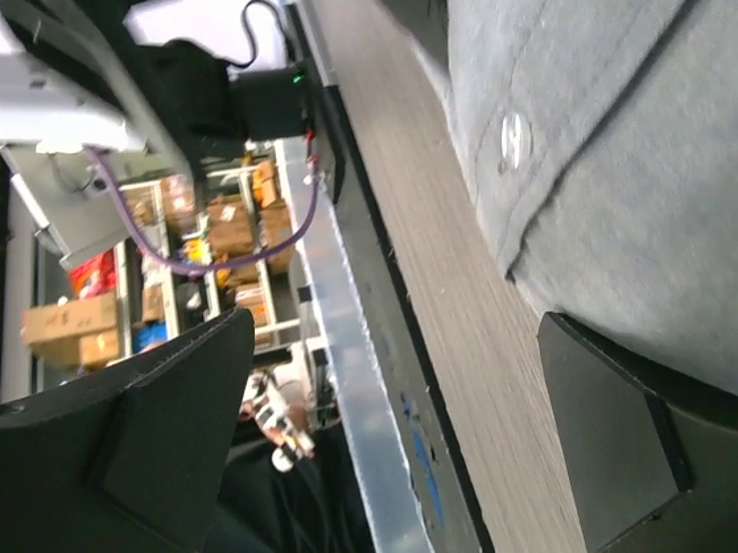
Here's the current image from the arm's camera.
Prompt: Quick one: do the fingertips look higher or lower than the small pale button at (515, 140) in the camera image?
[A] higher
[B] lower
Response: B

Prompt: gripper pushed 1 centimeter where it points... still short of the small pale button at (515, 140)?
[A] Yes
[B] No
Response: A

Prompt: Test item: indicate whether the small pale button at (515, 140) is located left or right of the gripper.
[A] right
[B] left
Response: A

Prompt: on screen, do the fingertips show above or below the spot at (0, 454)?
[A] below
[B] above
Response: B

